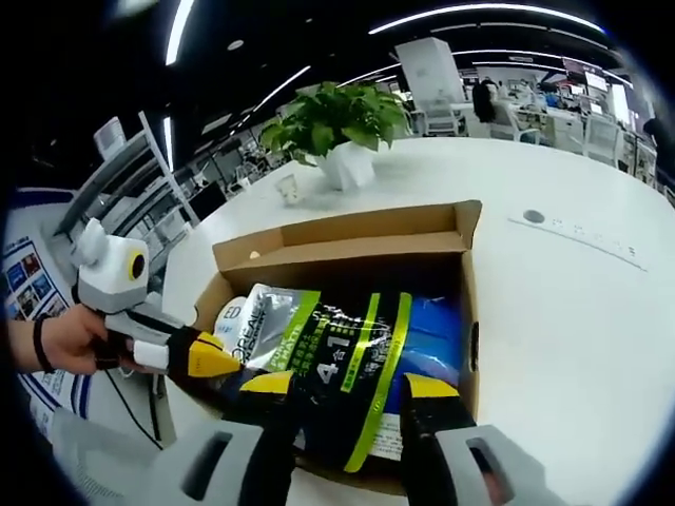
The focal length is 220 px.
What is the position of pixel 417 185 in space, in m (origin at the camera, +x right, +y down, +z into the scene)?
(0.156, -0.198, 0.466)

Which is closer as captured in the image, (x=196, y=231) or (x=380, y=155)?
(x=380, y=155)

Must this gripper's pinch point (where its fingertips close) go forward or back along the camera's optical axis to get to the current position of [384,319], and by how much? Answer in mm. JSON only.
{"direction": "forward", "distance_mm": 22}

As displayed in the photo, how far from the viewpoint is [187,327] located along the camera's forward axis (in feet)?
0.541

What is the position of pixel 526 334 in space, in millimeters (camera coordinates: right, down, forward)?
(169, 60, 156)

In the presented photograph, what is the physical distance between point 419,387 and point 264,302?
16.6 cm

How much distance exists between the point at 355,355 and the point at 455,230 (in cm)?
22.4

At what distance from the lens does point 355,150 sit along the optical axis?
502mm

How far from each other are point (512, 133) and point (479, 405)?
244.1cm

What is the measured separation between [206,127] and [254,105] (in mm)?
1400

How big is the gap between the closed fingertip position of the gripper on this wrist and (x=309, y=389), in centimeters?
4.2

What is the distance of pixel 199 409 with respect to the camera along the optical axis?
0.676 ft

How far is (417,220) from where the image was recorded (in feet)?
0.965

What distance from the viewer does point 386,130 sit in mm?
479

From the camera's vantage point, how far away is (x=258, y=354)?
16.6 centimetres

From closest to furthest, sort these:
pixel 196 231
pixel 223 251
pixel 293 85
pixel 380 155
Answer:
pixel 223 251 < pixel 380 155 < pixel 196 231 < pixel 293 85

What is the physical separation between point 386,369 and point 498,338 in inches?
4.88

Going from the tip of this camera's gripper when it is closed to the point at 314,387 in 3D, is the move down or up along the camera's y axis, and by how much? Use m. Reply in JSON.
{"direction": "down", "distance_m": 0.019}

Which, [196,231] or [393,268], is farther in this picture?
[196,231]

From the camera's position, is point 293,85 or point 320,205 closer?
point 320,205

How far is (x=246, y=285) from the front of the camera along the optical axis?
0.260 meters

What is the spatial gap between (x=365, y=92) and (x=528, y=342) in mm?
576

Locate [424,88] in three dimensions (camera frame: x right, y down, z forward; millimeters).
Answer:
(1698, -4131, 3520)

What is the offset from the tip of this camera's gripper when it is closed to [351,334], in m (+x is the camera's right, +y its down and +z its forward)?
(-0.009, -0.013, 0.019)

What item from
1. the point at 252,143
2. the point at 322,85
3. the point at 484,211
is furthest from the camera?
the point at 252,143

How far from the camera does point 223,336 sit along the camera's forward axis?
0.207 metres

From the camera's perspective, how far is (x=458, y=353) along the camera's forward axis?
124 millimetres
